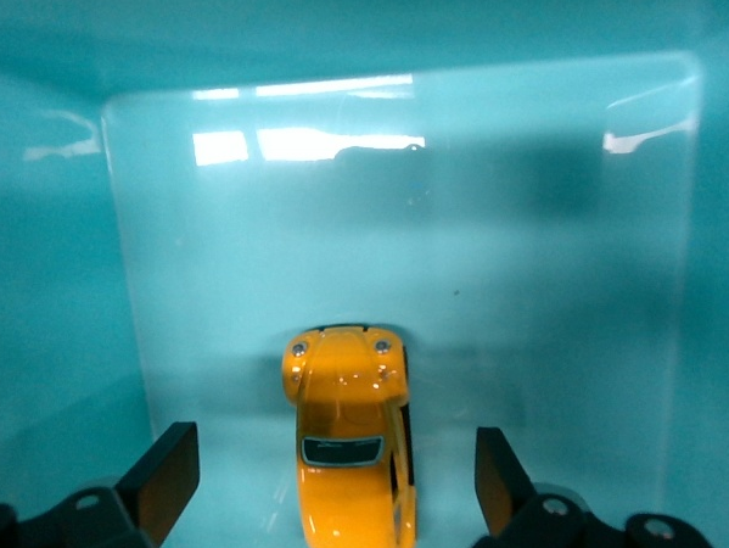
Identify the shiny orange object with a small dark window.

It is a toy car.

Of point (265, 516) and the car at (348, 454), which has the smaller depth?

The car at (348, 454).

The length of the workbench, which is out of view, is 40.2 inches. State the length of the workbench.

40.2 inches

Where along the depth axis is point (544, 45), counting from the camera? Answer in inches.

5.7 in.

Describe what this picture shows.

An orange toy car sits in a turquoise plastic bin, between two black gripper fingers at the bottom of the view.

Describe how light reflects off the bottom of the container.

Bright, glossy white reflections

